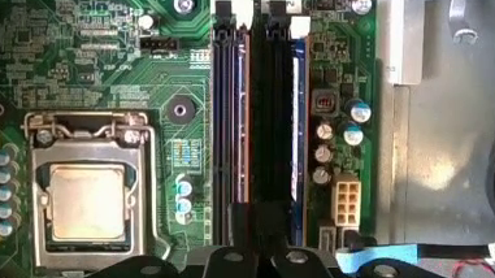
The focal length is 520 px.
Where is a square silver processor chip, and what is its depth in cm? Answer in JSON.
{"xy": [87, 194], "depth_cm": 20.9}
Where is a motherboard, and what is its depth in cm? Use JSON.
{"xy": [3, 143], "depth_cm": 21.1}
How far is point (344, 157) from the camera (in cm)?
20.9
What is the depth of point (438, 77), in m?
0.229
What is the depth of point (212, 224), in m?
0.213
